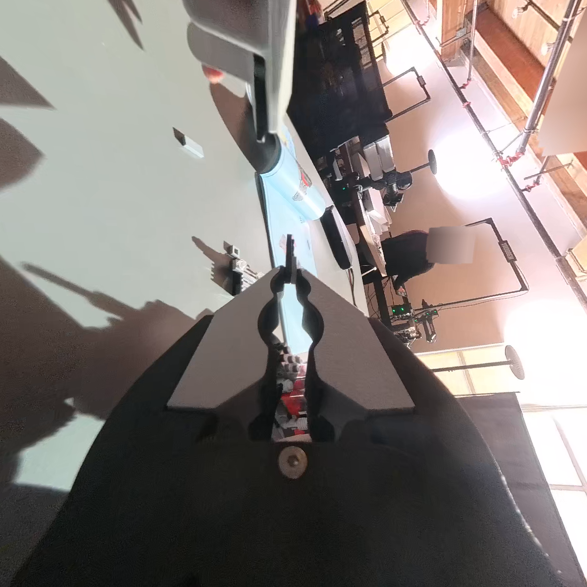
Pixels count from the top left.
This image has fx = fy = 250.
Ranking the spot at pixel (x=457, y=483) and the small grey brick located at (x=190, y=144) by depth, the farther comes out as the small grey brick located at (x=190, y=144).
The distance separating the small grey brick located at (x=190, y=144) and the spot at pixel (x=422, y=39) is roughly 288.6 inches.
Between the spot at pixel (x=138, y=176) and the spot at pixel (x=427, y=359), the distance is 161.4 inches.
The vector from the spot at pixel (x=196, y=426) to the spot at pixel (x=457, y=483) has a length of 2.3 inches.
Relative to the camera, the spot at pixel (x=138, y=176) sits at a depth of 5.2 inches.
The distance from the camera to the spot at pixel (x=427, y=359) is 139.9 inches.
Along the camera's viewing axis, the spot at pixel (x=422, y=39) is 192.8 inches out.
